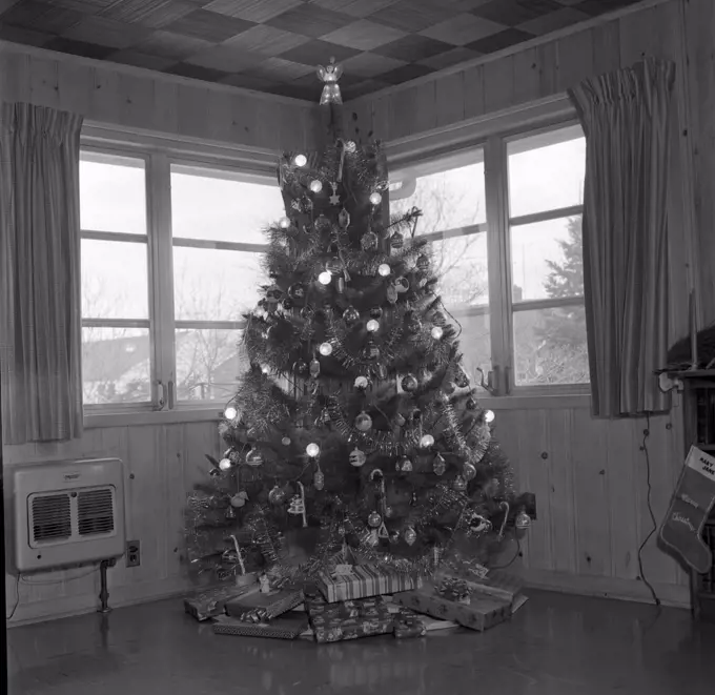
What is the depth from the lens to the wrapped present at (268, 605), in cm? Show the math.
Edges: (224, 607), (301, 604)
Physical size across the view ≈ 29.6 cm
Apparent size = sqrt((301 - 224)^2 + (607 - 604)^2) = 77 px
Focal length ≈ 920 px
Distance from the camera = focal length * physical size / apparent size = 920 * 29.6 / 77 = 353.7 cm
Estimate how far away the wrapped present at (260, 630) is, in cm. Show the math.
Edges: (213, 630), (308, 625)
Physical size across the view ≈ 34.5 cm
Apparent size = sqrt((308 - 213)^2 + (630 - 625)^2) = 95 px
Distance from the camera = focal length * physical size / apparent size = 920 * 34.5 / 95 = 334.1 cm
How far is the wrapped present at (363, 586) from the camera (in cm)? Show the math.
Edges: (320, 590), (422, 576)
Physical size across the view ≈ 39.2 cm
Apparent size = sqrt((422 - 320)^2 + (590 - 576)^2) = 103 px
Distance from the camera = focal length * physical size / apparent size = 920 * 39.2 / 103 = 350.1 cm
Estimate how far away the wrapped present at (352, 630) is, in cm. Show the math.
Edges: (313, 635), (393, 624)
Physical size across the view ≈ 28.5 cm
Apparent size = sqrt((393 - 313)^2 + (635 - 624)^2) = 81 px
Distance from the camera = focal length * physical size / apparent size = 920 * 28.5 / 81 = 323.7 cm
